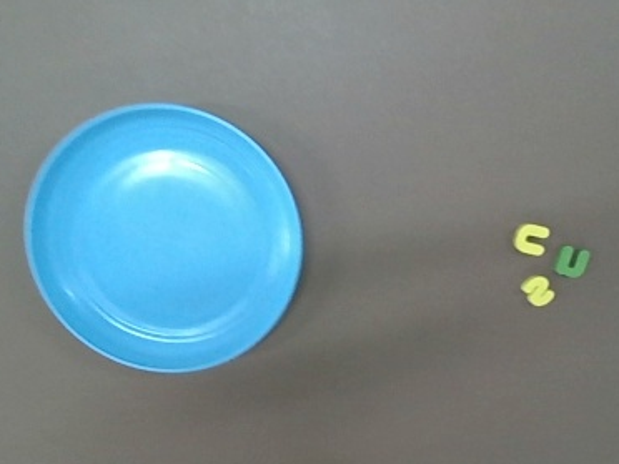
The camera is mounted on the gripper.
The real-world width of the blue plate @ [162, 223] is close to 198 mm.
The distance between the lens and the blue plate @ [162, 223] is 485 mm.
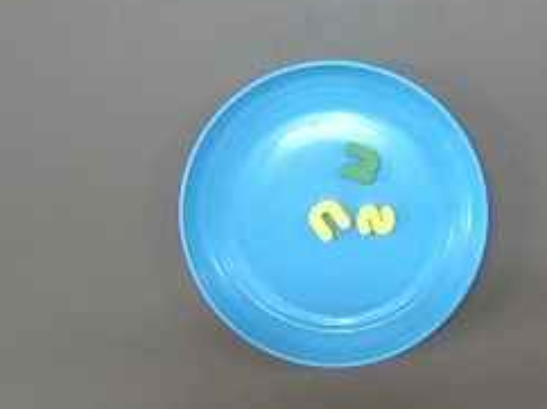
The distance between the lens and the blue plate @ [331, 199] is 580 mm.
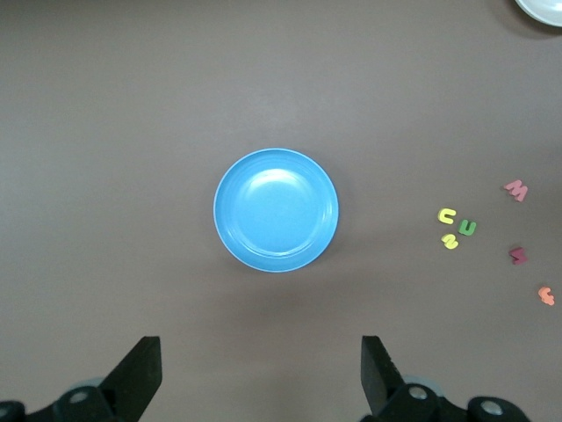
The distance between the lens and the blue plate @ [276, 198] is 558 mm.
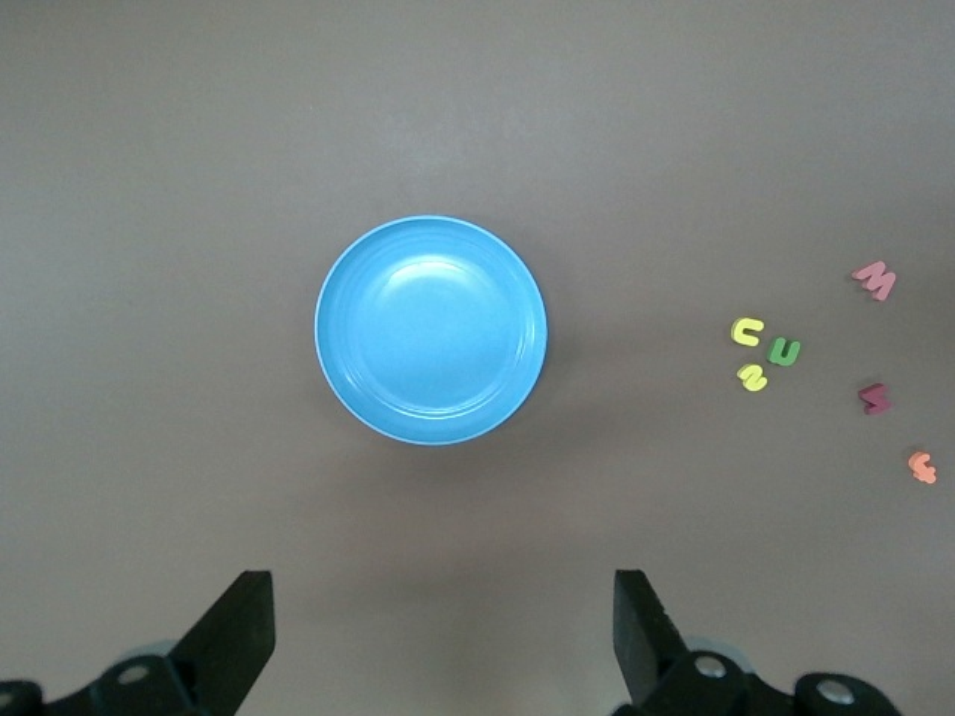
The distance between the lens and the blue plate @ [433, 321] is 510 mm.
